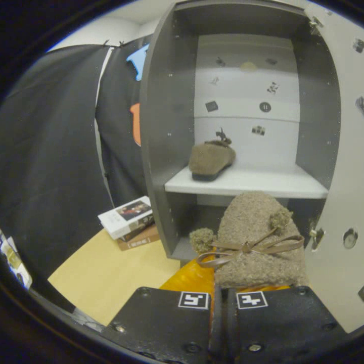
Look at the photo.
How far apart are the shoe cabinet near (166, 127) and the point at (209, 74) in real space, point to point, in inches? about 11.8 in
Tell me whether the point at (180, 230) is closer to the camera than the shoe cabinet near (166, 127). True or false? false
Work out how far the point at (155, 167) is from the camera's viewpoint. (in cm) about 32.2 cm
